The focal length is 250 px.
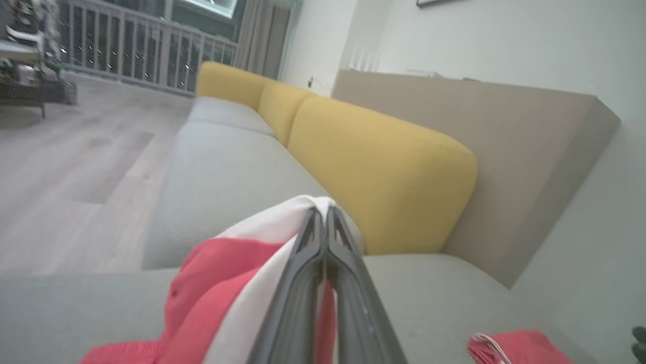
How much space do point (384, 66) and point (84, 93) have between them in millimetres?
3125

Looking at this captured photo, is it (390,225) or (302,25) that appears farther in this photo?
(302,25)

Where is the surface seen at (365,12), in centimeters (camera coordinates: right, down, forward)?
(30.1, -128.2, 172.4)

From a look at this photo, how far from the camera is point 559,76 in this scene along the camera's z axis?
85.7 centimetres

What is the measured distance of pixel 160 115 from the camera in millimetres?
2632

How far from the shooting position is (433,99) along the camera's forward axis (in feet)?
3.40

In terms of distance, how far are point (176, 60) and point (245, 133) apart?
2768mm

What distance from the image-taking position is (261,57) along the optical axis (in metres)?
3.33

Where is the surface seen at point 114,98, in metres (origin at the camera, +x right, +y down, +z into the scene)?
(-2.348, -1.056, 2.672)

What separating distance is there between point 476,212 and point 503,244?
12.8cm

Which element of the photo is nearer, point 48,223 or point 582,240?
point 582,240

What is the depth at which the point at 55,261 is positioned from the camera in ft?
2.37

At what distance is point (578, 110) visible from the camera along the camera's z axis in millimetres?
604

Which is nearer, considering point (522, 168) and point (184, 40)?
point (522, 168)

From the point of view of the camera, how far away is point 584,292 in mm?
734

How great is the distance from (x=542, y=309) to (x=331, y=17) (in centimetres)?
235.7

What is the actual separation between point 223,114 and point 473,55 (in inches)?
61.65

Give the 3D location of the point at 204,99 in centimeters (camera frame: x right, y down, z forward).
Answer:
(-108.8, -85.8, 223.7)

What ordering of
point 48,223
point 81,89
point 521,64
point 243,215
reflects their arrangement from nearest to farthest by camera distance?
point 243,215 → point 48,223 → point 521,64 → point 81,89

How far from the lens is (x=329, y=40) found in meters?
2.04

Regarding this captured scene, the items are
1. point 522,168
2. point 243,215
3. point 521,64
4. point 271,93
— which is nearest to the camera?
point 243,215

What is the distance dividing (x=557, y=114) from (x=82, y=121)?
2783 millimetres

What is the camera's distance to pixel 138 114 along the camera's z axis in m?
2.44
